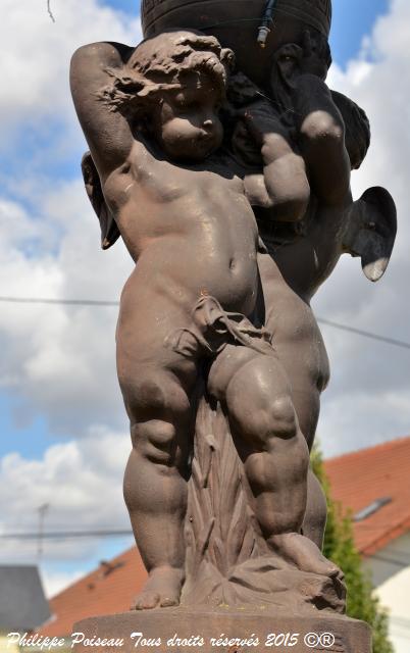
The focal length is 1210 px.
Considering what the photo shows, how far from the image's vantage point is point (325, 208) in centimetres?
545

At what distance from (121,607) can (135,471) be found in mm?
20149

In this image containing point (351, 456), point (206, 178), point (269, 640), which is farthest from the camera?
point (351, 456)

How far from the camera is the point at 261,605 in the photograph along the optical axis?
14.5ft

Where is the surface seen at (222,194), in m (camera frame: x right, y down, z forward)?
(0.08, -0.56, 5.09)

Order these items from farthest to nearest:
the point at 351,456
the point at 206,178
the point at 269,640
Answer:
1. the point at 351,456
2. the point at 206,178
3. the point at 269,640

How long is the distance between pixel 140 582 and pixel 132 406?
72.2ft

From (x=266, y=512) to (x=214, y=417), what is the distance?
0.44 m

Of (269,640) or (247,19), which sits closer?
(269,640)

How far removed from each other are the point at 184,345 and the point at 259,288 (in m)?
0.57

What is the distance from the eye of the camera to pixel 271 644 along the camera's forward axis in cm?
428

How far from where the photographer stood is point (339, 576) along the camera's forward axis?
4.53m

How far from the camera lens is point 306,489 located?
4766 millimetres

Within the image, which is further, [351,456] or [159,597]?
[351,456]

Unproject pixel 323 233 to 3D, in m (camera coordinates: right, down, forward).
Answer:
(0.54, -0.42, 5.45)

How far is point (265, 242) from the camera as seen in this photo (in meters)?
5.36

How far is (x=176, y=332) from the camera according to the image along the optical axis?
4836 millimetres

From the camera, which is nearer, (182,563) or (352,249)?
(182,563)

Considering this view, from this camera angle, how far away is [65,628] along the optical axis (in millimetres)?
25000

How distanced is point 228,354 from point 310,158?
101 cm

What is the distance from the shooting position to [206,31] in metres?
5.41

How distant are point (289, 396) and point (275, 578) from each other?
0.72 meters

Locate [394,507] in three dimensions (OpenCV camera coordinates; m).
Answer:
(3.77, 3.60, 24.06)
